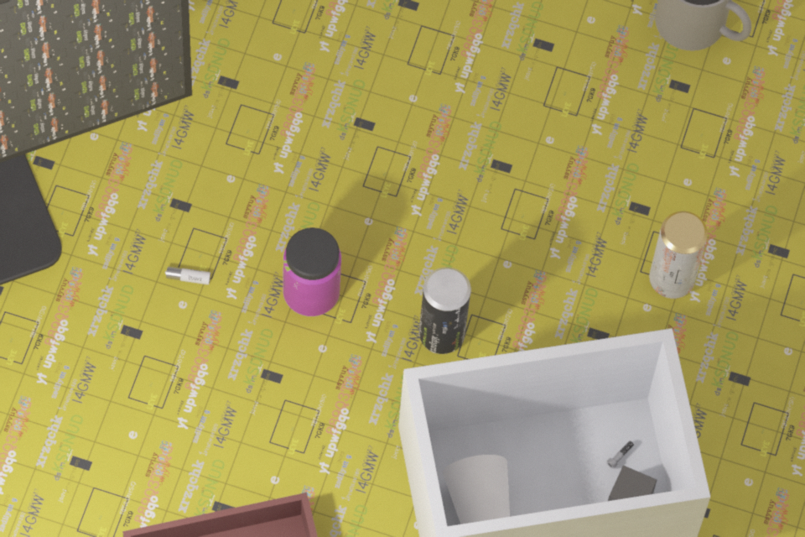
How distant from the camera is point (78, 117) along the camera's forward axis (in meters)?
3.990

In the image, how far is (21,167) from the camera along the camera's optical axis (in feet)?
13.633

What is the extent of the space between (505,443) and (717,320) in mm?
293

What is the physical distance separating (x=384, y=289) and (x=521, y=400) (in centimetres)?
22.8

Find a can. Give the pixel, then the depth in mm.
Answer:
[677,254], 4014 mm

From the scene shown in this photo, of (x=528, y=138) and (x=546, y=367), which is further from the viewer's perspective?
(x=528, y=138)

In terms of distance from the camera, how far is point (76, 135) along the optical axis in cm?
402.9

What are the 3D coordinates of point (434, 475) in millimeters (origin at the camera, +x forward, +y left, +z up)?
(3847, -35, -223)

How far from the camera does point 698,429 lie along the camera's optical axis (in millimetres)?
4063

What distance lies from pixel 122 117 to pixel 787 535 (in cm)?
88.7

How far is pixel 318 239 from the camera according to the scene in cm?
401.6

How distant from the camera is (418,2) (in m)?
4.275

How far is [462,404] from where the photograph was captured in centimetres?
398.8

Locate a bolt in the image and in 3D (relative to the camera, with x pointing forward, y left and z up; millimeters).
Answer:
(620, 455), at (4033, -246, -211)

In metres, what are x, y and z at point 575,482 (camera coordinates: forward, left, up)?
(4.028, -0.196, -0.242)

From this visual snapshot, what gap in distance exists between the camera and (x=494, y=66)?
13.921ft

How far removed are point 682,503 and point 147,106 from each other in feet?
2.486
